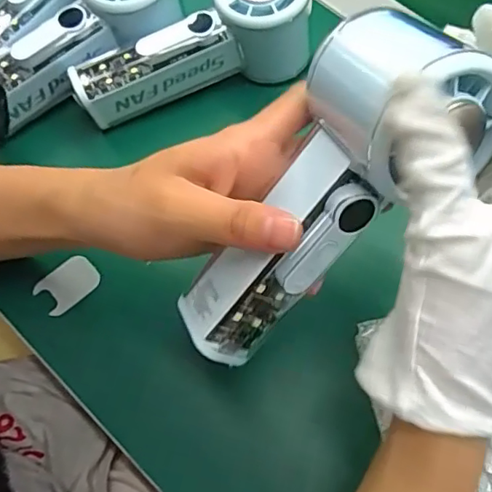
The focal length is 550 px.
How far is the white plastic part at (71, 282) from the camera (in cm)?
31.1
